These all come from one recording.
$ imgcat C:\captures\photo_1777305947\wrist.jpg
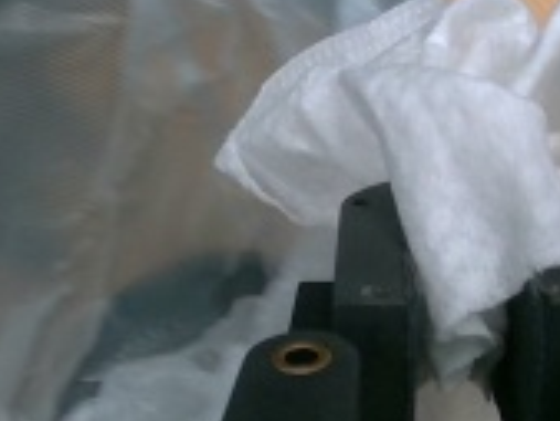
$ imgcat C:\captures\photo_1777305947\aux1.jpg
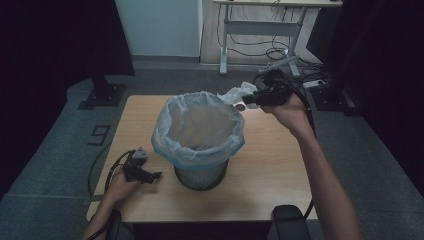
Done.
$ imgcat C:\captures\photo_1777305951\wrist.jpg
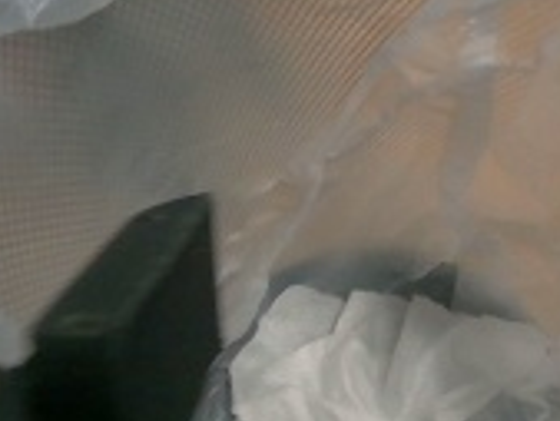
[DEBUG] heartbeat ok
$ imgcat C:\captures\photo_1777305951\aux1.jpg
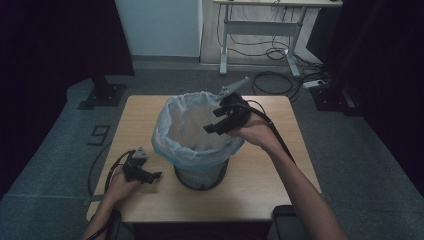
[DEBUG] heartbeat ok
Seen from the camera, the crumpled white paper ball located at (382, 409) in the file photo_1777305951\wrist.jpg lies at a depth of 334mm.
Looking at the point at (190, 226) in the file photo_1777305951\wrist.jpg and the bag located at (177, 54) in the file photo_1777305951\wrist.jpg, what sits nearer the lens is the point at (190, 226) in the file photo_1777305951\wrist.jpg.
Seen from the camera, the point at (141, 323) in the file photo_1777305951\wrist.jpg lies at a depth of 76mm.
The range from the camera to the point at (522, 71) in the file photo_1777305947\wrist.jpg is 115mm.
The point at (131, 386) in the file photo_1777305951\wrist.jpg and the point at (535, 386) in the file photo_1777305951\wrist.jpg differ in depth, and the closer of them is the point at (131, 386) in the file photo_1777305951\wrist.jpg.
